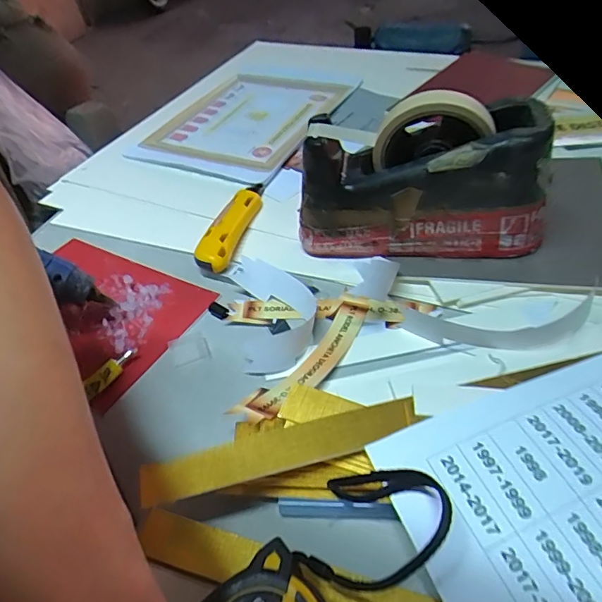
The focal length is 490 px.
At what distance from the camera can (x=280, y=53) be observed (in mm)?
871

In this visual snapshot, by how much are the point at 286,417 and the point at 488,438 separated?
0.383 feet

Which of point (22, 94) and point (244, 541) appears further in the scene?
point (22, 94)

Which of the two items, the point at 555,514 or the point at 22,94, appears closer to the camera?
the point at 555,514

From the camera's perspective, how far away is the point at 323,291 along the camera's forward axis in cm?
42.9

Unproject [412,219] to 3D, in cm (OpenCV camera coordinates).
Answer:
(9.3, -6.8, 40.9)

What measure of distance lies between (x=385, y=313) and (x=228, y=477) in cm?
19.5

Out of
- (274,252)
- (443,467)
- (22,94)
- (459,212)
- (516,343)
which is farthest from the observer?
(22,94)

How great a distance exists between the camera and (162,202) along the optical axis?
0.561 meters

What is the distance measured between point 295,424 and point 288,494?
0.040 meters

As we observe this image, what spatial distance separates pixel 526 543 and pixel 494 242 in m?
0.242

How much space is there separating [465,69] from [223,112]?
0.370 metres

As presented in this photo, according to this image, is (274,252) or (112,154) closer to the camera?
(274,252)

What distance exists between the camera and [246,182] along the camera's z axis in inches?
21.80

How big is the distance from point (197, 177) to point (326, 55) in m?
0.460

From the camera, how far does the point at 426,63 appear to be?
768mm

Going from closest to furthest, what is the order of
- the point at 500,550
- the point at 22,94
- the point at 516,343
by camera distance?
the point at 500,550 → the point at 516,343 → the point at 22,94

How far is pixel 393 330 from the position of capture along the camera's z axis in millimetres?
388

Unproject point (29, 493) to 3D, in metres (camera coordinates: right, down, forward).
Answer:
(-0.090, 0.064, 0.161)

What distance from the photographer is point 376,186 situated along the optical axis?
401mm

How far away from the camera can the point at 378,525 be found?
10.98 inches

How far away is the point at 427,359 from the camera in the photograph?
35.6cm

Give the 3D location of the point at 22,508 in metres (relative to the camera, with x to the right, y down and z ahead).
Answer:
(-0.090, 0.067, 0.158)
